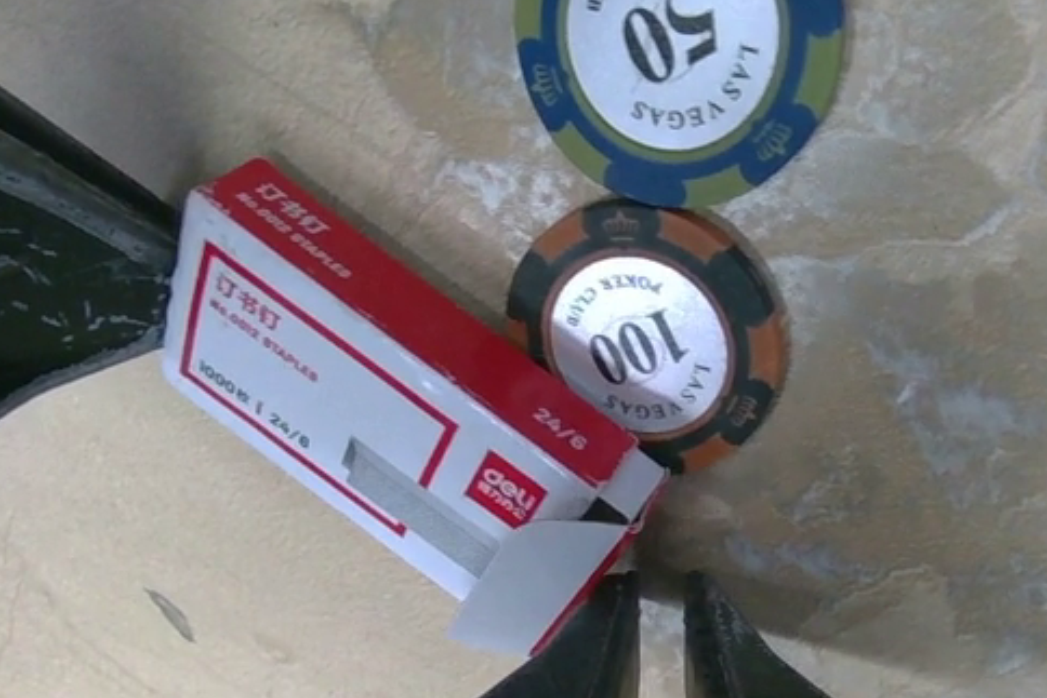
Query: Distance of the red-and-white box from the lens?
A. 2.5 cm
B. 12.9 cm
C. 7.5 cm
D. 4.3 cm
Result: B.
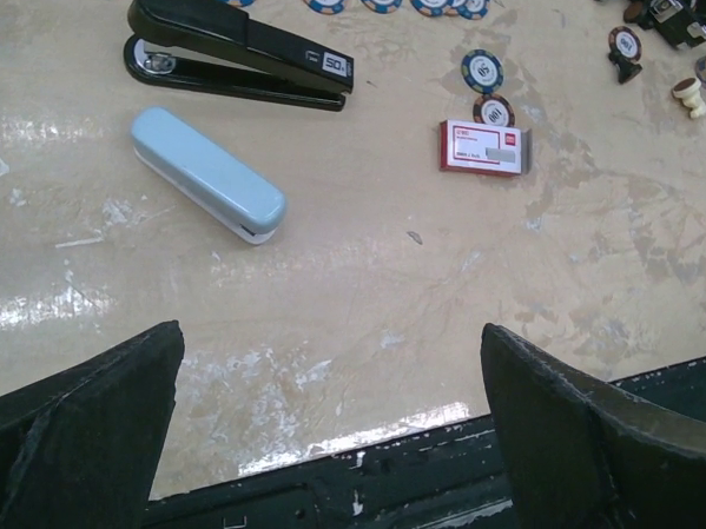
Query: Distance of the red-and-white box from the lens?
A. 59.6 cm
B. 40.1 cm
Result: B.
